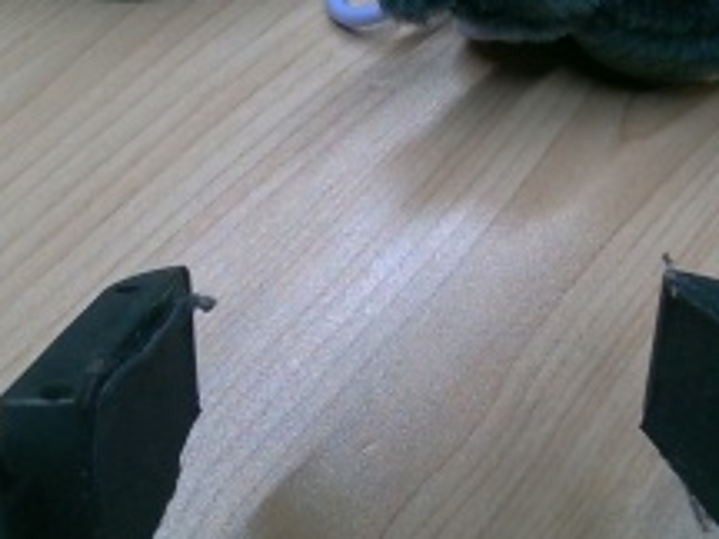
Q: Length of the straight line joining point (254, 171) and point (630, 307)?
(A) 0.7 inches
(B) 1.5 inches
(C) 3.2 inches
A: C
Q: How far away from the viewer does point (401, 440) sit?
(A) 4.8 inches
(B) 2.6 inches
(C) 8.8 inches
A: A
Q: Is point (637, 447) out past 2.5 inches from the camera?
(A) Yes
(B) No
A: A
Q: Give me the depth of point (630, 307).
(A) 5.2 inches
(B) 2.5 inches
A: A
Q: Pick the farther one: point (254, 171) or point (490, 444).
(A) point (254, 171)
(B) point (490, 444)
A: A
